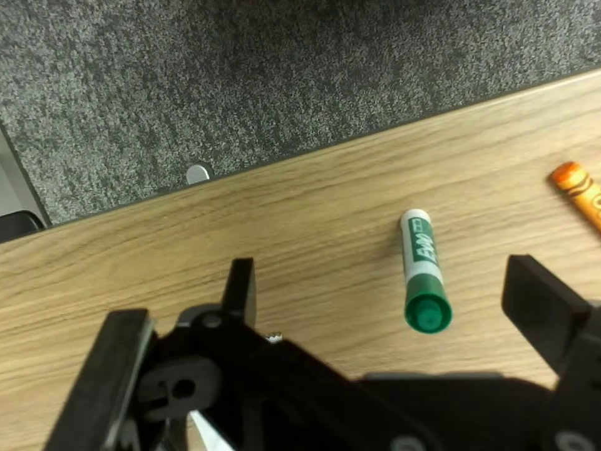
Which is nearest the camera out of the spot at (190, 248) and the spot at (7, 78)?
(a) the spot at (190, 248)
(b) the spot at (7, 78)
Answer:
a
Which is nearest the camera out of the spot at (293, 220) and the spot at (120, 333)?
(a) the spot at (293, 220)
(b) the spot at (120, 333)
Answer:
b
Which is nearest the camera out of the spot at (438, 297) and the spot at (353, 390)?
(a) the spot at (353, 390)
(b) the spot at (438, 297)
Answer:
a
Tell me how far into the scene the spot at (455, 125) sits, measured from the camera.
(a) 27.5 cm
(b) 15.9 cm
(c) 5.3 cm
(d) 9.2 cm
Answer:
a
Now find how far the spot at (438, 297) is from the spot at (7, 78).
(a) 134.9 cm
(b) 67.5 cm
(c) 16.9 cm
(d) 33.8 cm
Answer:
a
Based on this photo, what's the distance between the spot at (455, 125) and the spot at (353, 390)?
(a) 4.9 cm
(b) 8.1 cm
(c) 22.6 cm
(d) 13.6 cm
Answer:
c
